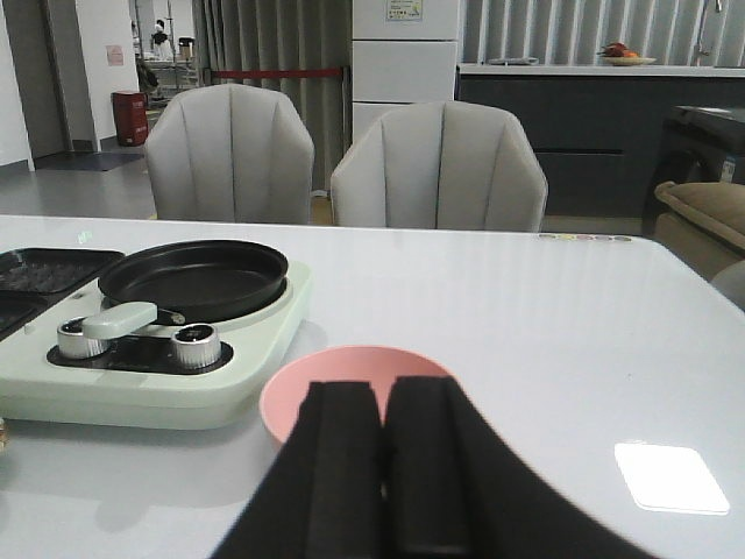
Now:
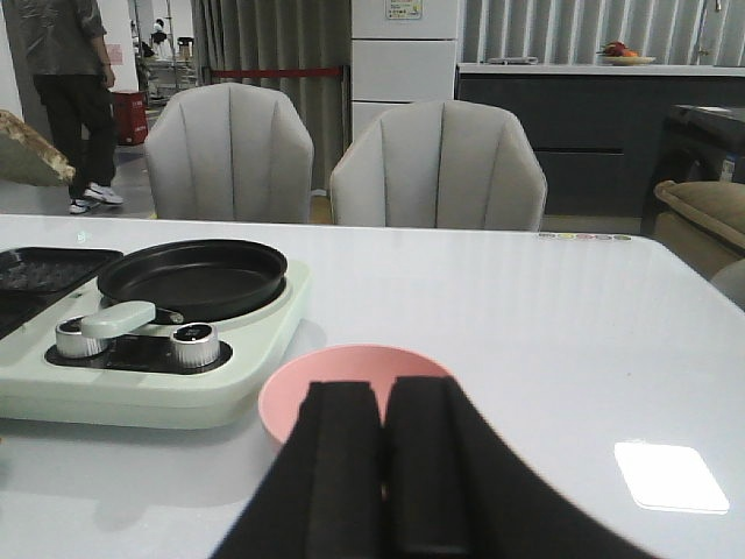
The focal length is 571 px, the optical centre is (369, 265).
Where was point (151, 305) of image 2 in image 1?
[153, 306]
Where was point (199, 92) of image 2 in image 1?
[200, 93]
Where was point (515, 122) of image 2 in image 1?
[515, 123]
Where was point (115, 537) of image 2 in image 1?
[117, 537]
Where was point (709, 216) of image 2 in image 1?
[709, 216]
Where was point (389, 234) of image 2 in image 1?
[389, 235]
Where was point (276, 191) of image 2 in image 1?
[277, 192]
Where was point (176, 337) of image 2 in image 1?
[177, 337]
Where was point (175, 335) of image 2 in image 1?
[176, 336]
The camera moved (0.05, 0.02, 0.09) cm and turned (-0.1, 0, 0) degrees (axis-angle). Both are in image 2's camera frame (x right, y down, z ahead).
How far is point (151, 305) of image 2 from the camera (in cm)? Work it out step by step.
Match in image 1: (153, 306)
Lens distortion: small
With the camera's turn undone = (153, 306) rotated by (0.1, 0, 0) degrees = (153, 305)
Shift in x = 153 − 151 = 2 px, too small to triangulate
Depth by eye ≈ 41.8 cm
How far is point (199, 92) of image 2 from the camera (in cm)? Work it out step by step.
Match in image 1: (200, 93)
Lens distortion: small
With the camera's turn undone = (200, 93) rotated by (0.1, 0, 0) degrees = (200, 92)
Shift in x = 200 − 199 = 1 px, too small to triangulate
Depth by eye ≈ 175.5 cm
